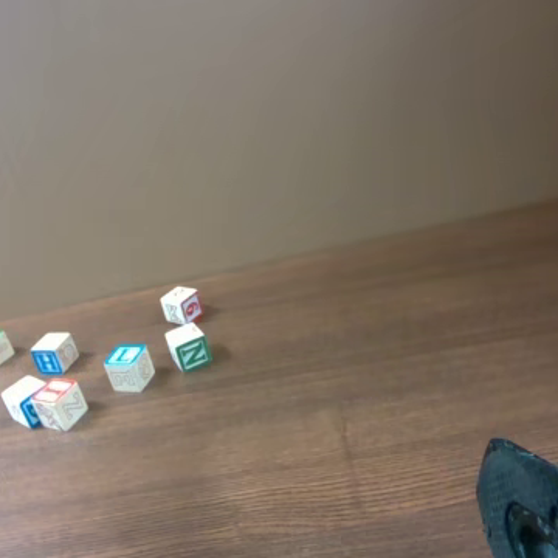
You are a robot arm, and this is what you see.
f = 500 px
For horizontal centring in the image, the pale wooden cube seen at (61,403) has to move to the right.
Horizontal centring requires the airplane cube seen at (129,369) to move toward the right.
